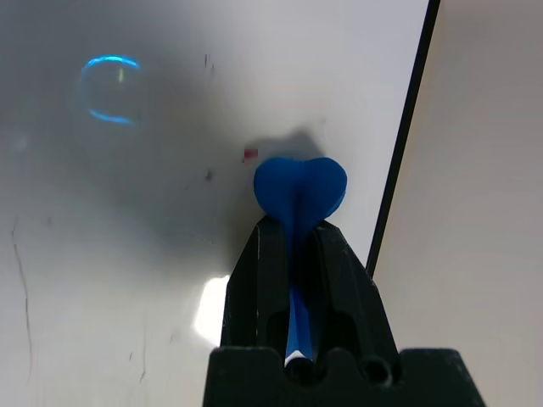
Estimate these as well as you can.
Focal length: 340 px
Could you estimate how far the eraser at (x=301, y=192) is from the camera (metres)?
0.117
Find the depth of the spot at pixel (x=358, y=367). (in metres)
0.065
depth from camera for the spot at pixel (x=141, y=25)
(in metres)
0.106
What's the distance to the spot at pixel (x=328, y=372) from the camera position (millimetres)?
61
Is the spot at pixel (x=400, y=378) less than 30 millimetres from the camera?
nope
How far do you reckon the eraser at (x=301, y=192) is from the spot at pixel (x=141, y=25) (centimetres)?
7.6
